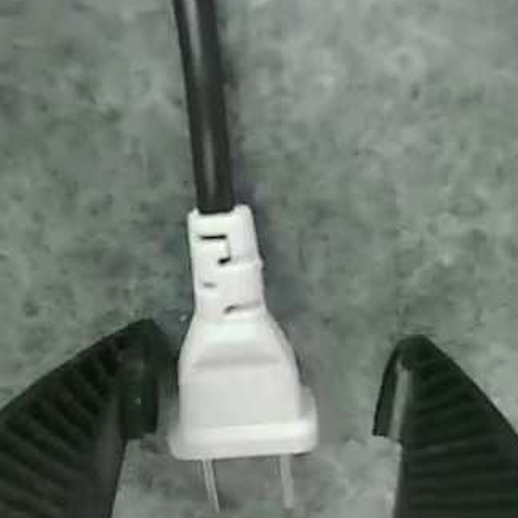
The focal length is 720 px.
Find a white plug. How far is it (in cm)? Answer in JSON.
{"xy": [245, 403], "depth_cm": 11.1}
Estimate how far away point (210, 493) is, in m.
0.133
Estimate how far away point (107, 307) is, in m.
0.119
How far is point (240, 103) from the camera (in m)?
0.105
